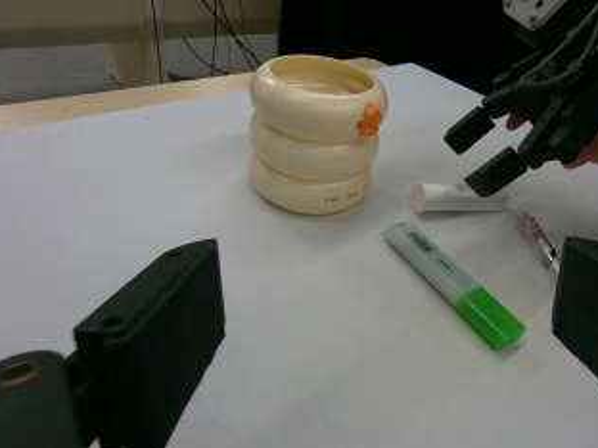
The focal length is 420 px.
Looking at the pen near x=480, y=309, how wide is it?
0.9 in.
